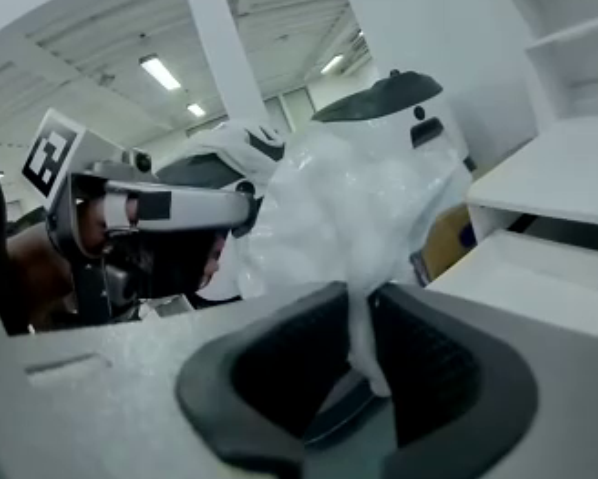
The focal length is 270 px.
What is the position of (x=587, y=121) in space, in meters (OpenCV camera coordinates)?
(0.754, -0.255, 0.427)

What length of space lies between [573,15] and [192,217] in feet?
3.404

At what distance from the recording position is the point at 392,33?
1191 mm

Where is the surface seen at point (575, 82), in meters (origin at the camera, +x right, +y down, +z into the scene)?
(0.860, -0.432, 0.487)

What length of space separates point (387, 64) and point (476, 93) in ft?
2.377

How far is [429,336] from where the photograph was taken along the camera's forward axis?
82mm

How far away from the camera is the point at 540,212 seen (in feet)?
1.123

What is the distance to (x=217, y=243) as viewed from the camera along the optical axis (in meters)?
0.221

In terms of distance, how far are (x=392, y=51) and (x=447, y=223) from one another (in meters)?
1.245

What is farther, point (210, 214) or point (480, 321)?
point (210, 214)

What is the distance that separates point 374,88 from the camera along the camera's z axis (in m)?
0.859

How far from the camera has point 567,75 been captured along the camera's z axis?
492 mm

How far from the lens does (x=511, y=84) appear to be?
725 millimetres

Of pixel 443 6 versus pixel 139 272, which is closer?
pixel 139 272

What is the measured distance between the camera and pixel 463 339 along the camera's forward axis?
6.9cm

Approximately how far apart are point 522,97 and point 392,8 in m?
0.904

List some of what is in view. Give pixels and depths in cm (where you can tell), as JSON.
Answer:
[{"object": "drawer", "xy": [555, 286], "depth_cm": 40.4}, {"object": "wad", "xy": [347, 203]}]

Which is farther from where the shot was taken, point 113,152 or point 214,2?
point 214,2
